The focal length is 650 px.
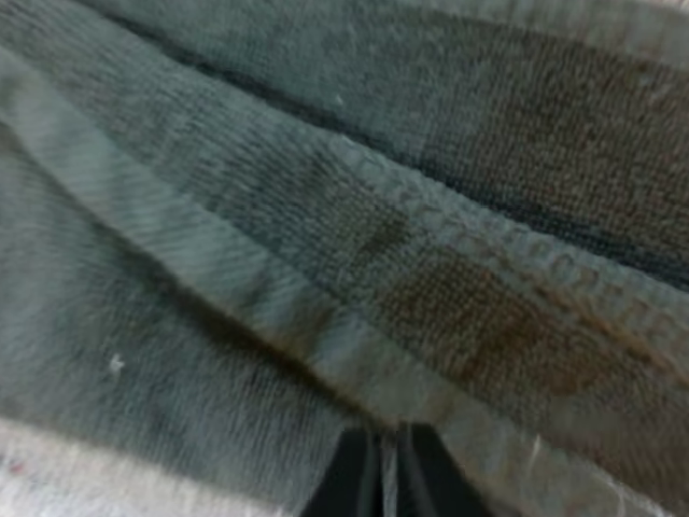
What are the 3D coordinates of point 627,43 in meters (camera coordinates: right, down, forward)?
(0.061, -0.050, 0.148)

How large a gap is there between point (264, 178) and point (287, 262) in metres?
0.023

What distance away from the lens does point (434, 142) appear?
0.526ft

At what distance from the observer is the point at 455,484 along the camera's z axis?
0.250ft

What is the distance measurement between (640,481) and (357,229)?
94 millimetres

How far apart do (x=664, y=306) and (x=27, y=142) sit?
6.70 inches

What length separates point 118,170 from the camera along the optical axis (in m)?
0.176

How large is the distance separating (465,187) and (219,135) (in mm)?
64

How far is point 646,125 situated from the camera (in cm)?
15.0

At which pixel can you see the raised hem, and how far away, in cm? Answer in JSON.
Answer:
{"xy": [324, 324], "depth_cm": 17.5}

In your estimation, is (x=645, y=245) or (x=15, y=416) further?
(x=15, y=416)

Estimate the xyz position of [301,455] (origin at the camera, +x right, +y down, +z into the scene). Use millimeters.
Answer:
(-14, 52, 182)

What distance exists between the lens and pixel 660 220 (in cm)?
15.3

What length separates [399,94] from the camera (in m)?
0.161

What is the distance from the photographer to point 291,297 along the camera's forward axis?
17.4 centimetres

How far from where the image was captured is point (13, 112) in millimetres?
181
